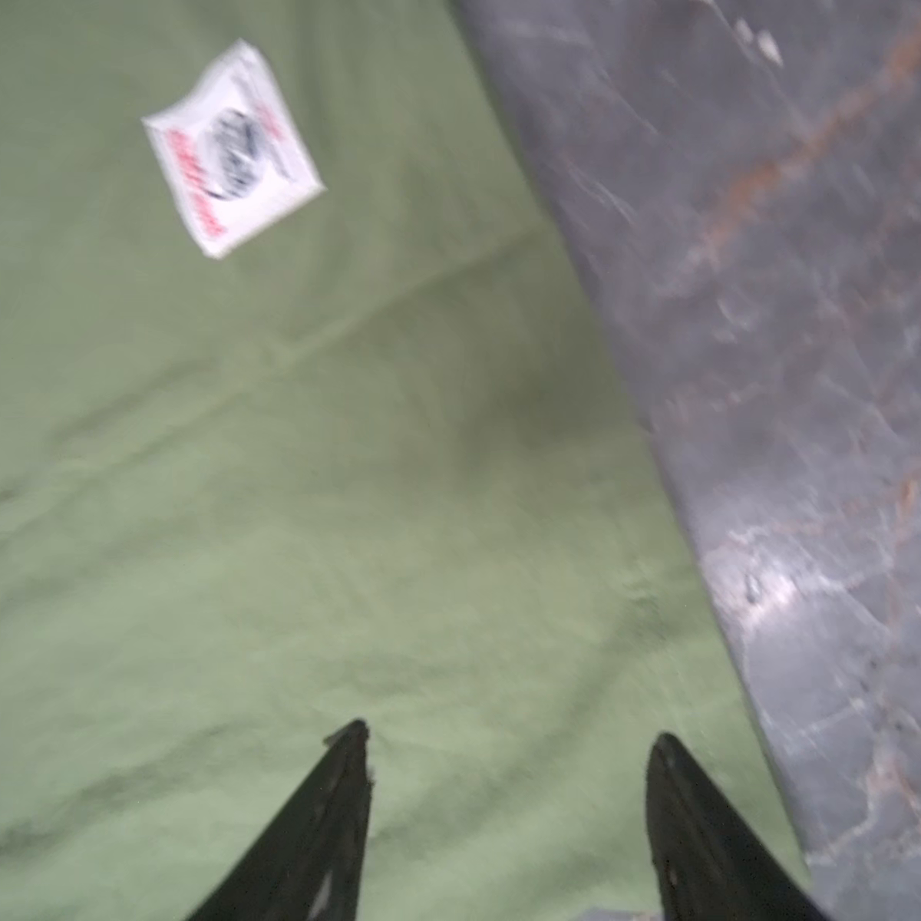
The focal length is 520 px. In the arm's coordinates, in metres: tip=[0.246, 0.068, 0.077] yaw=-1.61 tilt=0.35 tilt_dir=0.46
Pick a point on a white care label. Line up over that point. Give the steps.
White care label: at (226, 142)
Where the gripper would land: (543, 593)
Offset right in the image: about -0.095 m
Offset up in the image: about 0.128 m
Image right, in the arm's axes = (cos(yaw), sin(yaw)) = (cos(-1.61), sin(-1.61)) = (-0.039, -0.999)
Image up, in the arm's axes = (-sin(yaw), cos(yaw)) = (0.999, -0.039)
Move = offset right * image right + offset up * image up = -0.095 * (-0.039, -0.999) + 0.128 * (0.999, -0.039) = (0.132, 0.090) m
Target = tip + move = (0.246, 0.068) + (0.132, 0.090) = (0.378, 0.158) m
Distance to move = sqrt(0.132^2 + 0.090^2) = 0.160 m
Lined up before moving (within 0.02 m)? 0.160 >= 0.02, so no
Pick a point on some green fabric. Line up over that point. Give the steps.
Green fabric: at (200, 506)
Where the gripper would land: (543, 593)
Offset right in the image: about -0.116 m
Offset up in the image: about 0.022 m
Image right, in the arm's axes = (cos(yaw), sin(yaw)) = (cos(-1.61), sin(-1.61)) = (-0.039, -0.999)
Image up, in the arm's axes = (-sin(yaw), cos(yaw)) = (0.999, -0.039)
Move = offset right * image right + offset up * image up = -0.116 * (-0.039, -0.999) + 0.022 * (0.999, -0.039) = (0.027, 0.115) m
Target = tip + move = (0.246, 0.068) + (0.027, 0.115) = (0.273, 0.183) m
Distance to move = sqrt(0.027^2 + 0.115^2) = 0.118 m
Lined up before moving (within 0.02 m)? 0.118 >= 0.02, so no
